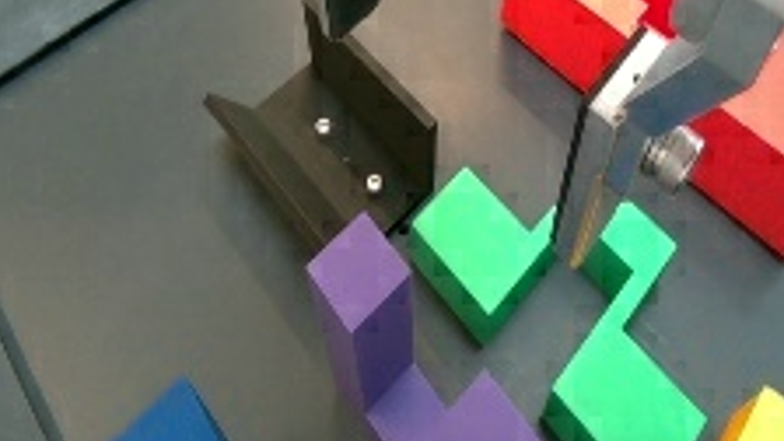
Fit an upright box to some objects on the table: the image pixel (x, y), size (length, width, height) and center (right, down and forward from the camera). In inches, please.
purple block: [362, 292]; [1.3, 1.3, 3.9]; [-0.4, 1.8, 10.0] in
green block: [481, 260]; [2.5, 2.4, 1.2]; [2.0, 0.6, 12.4] in

